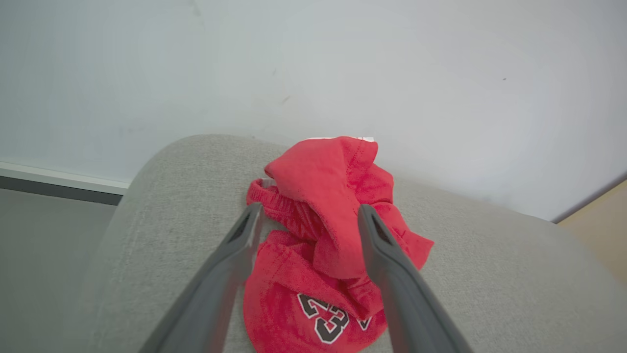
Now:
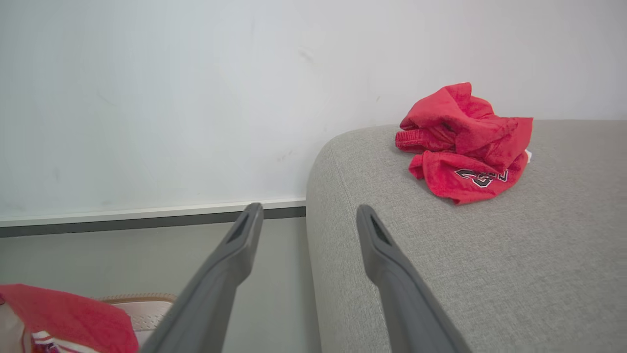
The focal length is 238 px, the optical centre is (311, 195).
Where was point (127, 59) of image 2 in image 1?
out of view
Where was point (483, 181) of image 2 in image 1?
[330, 332]
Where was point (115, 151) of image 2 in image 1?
out of view
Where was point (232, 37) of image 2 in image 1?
out of view
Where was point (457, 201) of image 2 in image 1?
out of view
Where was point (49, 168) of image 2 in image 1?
out of view
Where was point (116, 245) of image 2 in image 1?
out of view
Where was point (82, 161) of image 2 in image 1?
out of view
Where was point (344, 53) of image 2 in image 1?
[248, 17]
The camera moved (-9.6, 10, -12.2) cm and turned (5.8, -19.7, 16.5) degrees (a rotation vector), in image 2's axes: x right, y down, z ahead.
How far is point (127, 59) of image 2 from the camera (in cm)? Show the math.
Match in image 1: out of view, so can't triangulate
Depth ≈ 44.0 cm
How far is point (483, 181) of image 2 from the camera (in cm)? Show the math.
Match in image 1: (330, 332)
Lens distortion: small
Corrected for the turn = (330, 332) rotated by (-5.8, 19.7, -16.5) degrees = (474, 360)
Parallax in y = 360 - 181 = 179 px
Pixels from centre = 360 - 195 = 165 px
Depth = (focal length × move down - pixels from centre × move ahead) / parallax = (238 × 10 - 165 × (-12.2)) / 179 = (2380 - (-2013)) / 179 = 4393 / 179 = 24.5 cm
